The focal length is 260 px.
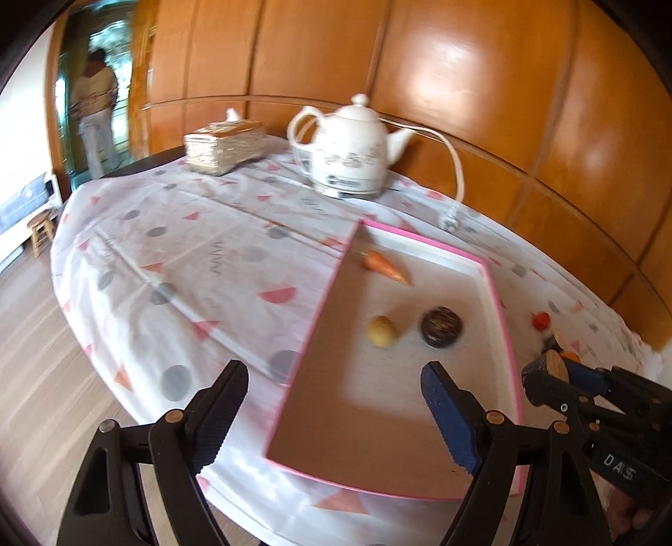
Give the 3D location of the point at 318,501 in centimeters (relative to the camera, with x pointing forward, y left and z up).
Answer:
(12.7, 1.0, -13.5)

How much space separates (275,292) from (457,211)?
422 millimetres

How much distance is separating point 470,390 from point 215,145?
0.569 metres

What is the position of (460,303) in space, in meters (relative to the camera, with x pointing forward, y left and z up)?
(0.281, -0.151, -0.013)

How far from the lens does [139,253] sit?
10.22 inches

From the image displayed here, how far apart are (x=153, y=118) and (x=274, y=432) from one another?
1.383m

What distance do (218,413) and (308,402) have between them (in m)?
0.106

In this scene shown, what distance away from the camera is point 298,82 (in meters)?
0.484

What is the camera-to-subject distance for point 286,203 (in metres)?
0.394

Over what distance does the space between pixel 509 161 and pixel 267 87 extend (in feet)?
2.064

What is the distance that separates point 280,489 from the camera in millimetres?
131

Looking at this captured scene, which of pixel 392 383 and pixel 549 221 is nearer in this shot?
pixel 392 383

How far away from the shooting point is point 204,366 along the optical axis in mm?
179

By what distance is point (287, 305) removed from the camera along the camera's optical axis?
0.242 metres

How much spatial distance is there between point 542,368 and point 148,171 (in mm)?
768

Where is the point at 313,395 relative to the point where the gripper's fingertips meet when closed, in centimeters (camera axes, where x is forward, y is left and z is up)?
(4.8, 1.5, -4.1)

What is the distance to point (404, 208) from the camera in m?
0.455

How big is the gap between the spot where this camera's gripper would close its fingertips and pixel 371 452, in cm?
8.3

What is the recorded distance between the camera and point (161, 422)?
0.202 ft

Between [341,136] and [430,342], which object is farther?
[341,136]

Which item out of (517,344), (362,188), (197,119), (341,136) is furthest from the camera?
(197,119)

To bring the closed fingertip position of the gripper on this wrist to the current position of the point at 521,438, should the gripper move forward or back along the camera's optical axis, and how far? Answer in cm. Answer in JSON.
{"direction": "back", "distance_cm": 7.3}

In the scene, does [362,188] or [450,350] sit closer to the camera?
[450,350]

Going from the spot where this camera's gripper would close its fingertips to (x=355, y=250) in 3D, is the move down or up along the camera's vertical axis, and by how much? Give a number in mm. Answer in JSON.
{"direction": "up", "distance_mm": 87}

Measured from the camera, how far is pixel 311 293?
0.851 feet

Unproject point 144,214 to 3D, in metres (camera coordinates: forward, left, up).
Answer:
(0.328, 0.312, 0.129)

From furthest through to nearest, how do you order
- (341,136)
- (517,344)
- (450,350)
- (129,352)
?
(341,136), (517,344), (450,350), (129,352)
